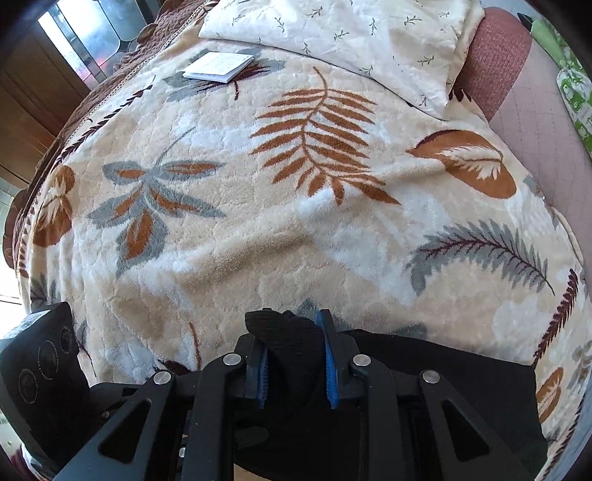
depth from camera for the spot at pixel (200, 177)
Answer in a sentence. The spot at pixel (200, 177) appears at a camera distance of 18.6 centimeters.
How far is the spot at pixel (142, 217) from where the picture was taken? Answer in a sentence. In this image, the depth of the spot at pixel (142, 217) is roughly 17.7 centimeters.
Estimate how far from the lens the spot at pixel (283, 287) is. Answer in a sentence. Looking through the camera, the spot at pixel (283, 287) is about 16.3 centimeters away.
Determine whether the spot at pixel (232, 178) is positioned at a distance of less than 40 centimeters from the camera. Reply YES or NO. YES
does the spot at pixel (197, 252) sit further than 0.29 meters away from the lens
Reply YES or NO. NO
